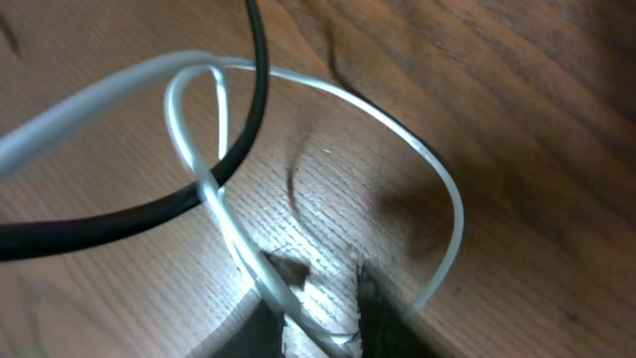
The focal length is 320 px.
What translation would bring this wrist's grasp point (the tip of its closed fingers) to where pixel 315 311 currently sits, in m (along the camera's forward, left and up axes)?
(0.052, 0.000, -0.026)

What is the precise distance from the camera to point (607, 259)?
0.112 metres

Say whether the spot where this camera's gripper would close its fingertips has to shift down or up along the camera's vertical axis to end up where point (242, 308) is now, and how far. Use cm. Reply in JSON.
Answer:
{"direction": "down", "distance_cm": 3.0}

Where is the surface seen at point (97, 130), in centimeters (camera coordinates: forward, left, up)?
(18.1, 12.3, 2.6)

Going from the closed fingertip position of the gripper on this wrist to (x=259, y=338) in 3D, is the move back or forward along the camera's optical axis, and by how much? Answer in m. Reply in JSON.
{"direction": "back", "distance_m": 0.035}

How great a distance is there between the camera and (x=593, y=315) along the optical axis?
0.114m

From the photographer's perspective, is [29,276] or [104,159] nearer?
[104,159]

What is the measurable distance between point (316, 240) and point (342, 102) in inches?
2.41

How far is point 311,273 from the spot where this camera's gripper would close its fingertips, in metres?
0.052

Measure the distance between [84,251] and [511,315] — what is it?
22.2 centimetres

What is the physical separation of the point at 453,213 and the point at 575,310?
0.176 ft

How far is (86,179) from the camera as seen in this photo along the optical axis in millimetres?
186

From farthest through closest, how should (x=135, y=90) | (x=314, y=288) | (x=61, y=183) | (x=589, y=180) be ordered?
(x=61, y=183), (x=135, y=90), (x=314, y=288), (x=589, y=180)

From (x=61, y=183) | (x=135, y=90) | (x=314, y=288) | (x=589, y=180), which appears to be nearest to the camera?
(x=589, y=180)

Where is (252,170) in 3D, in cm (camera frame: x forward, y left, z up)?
(15.3, 2.9, 0.3)

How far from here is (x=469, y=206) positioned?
0.410ft

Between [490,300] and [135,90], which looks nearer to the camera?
[490,300]

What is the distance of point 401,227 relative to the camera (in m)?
0.133

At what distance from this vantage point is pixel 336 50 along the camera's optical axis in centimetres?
13.8

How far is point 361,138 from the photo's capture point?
136 mm

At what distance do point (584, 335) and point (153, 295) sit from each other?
19.5 centimetres

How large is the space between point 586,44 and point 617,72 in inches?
0.54

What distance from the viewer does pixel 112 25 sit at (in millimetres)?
174

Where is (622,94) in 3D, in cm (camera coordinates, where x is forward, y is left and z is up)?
(10.9, -10.5, 2.8)

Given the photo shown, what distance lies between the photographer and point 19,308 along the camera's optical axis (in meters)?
0.209

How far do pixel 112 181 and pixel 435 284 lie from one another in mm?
175

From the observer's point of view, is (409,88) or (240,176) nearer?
(409,88)
